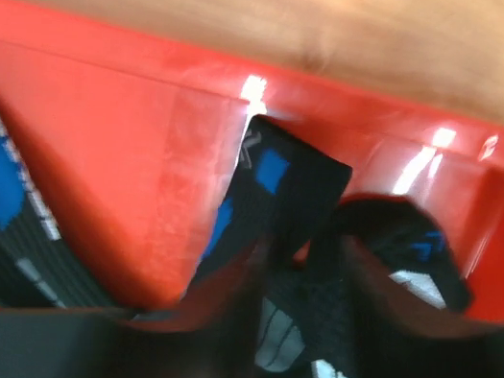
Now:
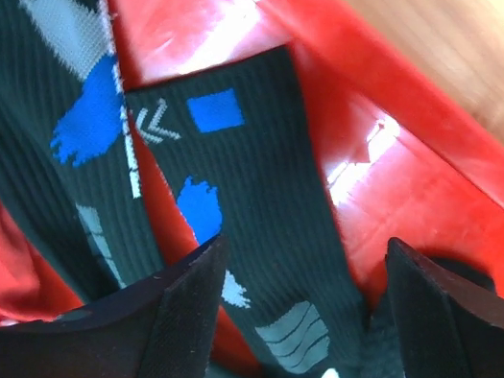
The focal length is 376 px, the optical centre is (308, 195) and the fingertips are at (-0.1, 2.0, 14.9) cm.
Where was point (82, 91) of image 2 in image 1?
out of view
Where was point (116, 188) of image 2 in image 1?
[38, 236]
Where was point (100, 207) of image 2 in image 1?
[31, 256]
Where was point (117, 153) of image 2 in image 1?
[29, 207]
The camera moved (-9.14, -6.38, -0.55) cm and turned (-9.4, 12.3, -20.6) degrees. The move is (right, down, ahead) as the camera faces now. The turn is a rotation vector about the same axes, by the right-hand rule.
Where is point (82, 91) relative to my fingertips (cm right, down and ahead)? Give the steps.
Match in image 1: out of view, so can't triangulate
Depth ≈ 15.5 cm
Right of the camera ≈ -9.5 cm
Down from the camera ≈ -4.4 cm
Offset = (right, down, depth) − fingertips = (-9.5, -4.4, 15.5) − (-0.1, 2.0, 14.9) = (-9.4, -6.4, 0.6) cm
Is that point where the fingertips would close? no
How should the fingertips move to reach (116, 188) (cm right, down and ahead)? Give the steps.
Match in image 1: (38, 236)
Lens distortion: small
With the camera's turn undone = (38, 236) rotated by (9.4, -12.3, 20.6) degrees = (-99, 40)
Shift in x = -99 − 116 = -215 px
Pixels from centre = -99 − 308 = -407 px
Depth = (focal length × move right − pixels from centre × move ahead) ÷ shift = (376 × (-9.14) − (-407) × (-0.55)) ÷ (-215) = (-3436.64 − 223.85) ÷ (-215) = -3660.49 ÷ (-215) = 17.0 cm
Right of the camera = (x − centre x) × depth ÷ focal length = (116 − 308) × 17.0 ÷ 376 = -8.7 cm
Down from the camera = (y − centre y) × depth ÷ focal length = (188 − 195) × 17.0 ÷ 376 = -0.3 cm
Offset = (right, down, depth) − fingertips = (-8.7, -0.3, 17.0) − (-0.1, 2.0, 14.9) = (-8.6, -2.3, 2.1) cm
Is that point where the fingertips would close? no
